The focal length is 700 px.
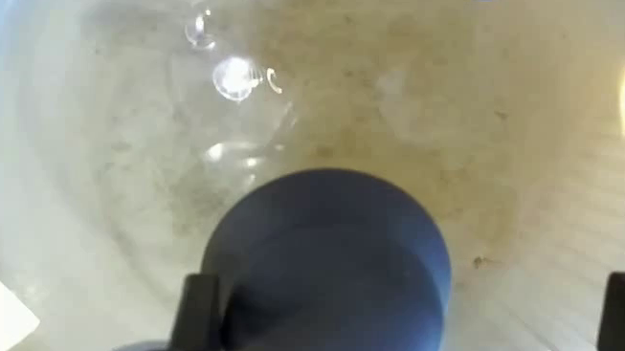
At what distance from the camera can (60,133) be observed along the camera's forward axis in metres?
0.254

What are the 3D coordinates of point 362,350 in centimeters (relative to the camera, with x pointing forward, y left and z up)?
(15.3, -1.1, -3.9)

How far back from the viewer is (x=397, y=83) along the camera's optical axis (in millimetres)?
262

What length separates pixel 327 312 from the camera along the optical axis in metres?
0.153

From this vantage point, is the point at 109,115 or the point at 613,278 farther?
the point at 109,115

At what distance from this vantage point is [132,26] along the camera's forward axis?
0.251 metres

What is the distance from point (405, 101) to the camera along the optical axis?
263 mm

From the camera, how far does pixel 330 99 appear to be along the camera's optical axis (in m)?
0.262

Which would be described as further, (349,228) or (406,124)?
(406,124)

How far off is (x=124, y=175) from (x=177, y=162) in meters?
0.021

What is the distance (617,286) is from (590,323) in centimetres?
10.4

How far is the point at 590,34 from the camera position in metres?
0.241

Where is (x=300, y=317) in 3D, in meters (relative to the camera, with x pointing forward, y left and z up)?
(0.153, 0.003, -0.031)

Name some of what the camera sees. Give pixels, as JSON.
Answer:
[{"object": "lid", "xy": [624, 175]}]

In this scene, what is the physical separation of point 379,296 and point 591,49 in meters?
0.135

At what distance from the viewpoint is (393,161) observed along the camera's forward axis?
266mm

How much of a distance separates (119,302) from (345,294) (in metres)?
0.145
